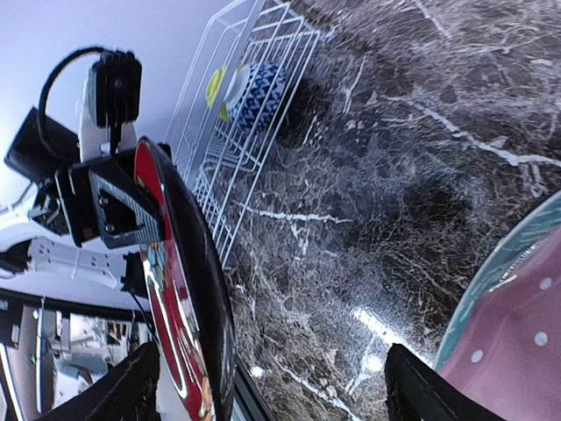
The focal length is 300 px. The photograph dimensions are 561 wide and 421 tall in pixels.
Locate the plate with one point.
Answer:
(180, 272)

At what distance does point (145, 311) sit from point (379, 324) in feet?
2.582

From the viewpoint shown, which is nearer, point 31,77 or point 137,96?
point 137,96

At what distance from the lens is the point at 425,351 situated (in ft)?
0.572

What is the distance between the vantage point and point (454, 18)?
18.9 centimetres

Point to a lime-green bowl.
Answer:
[216, 86]

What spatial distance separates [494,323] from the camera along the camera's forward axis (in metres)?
0.101

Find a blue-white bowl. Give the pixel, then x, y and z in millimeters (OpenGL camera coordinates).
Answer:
(261, 92), at (-13, 150, -360)

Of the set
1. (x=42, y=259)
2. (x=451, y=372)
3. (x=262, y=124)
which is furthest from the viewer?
(x=42, y=259)

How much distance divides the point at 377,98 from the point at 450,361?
0.234 metres

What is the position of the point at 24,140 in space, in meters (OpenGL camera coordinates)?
(-0.218, 0.062, -0.198)

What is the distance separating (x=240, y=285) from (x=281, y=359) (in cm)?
14.2

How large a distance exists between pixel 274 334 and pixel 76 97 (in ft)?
2.225

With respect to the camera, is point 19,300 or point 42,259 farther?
point 19,300

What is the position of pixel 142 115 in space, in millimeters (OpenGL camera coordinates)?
(-322, 237, -673)

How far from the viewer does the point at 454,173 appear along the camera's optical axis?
185mm

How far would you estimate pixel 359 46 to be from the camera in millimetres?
295

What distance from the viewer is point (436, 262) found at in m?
0.185

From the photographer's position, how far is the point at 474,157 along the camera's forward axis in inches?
6.77

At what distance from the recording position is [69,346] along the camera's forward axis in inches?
30.15
